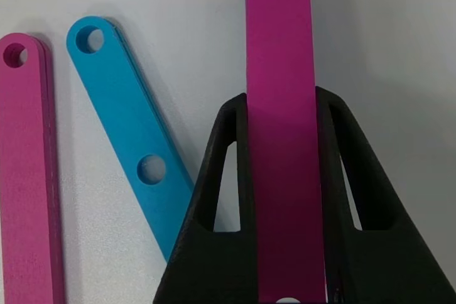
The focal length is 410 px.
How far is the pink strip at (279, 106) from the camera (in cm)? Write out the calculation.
Real size ≈ 2.0 cm
Edge pixels: (247, 108), (317, 104)
Apparent size = sqrt((317 - 247)^2 + (108 - 104)^2) = 70 px
Distance from the camera = focal length * real size / apparent size = 410 * 2.0 / 70 = 11.7 cm
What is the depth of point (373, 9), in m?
0.144
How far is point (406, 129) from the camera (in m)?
0.139
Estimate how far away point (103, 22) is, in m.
0.144
